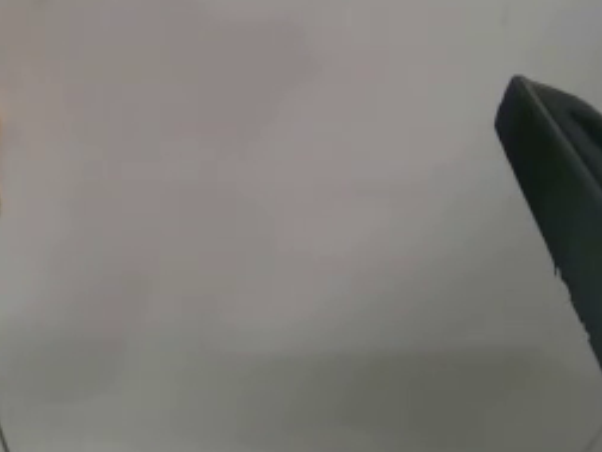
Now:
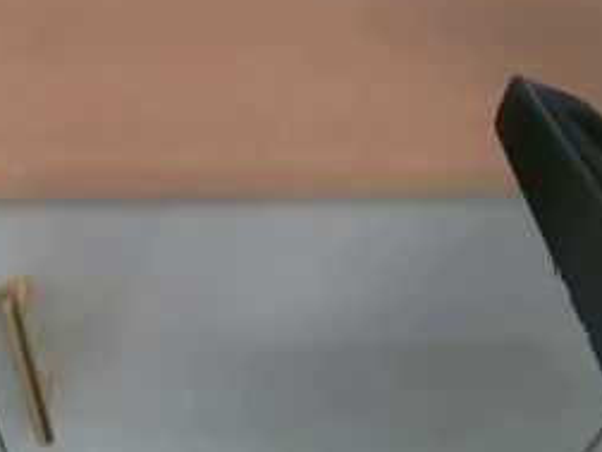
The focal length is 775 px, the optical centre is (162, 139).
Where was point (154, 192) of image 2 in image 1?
out of view
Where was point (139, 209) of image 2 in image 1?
out of view
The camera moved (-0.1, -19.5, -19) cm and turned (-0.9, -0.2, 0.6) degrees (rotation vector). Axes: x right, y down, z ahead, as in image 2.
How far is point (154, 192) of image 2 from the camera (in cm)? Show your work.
Match in image 1: out of view, so can't triangulate
Depth by eye ≈ 31.2 cm
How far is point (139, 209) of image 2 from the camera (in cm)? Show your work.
Match in image 1: out of view, so can't triangulate
Depth by eye ≈ 32.9 cm
